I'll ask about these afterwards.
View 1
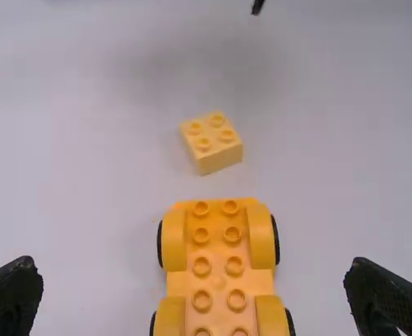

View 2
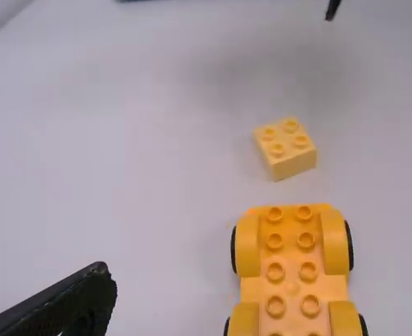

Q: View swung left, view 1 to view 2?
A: yes
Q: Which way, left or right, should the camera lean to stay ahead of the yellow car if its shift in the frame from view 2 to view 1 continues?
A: left
